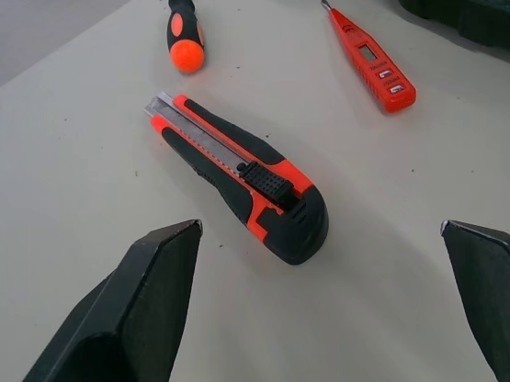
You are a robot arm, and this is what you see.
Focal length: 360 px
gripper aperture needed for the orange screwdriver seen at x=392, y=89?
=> Maybe 1.9 centimetres.
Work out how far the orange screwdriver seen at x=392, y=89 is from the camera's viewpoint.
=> The depth is 19.3 centimetres.
